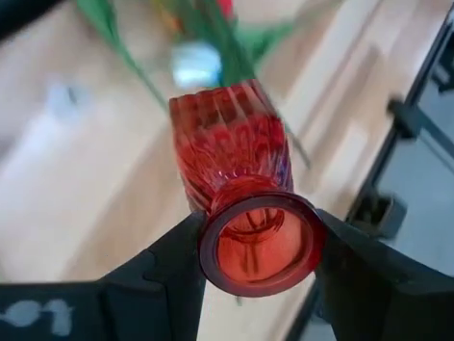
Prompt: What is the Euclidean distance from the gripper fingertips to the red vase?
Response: 1.0 centimeters.

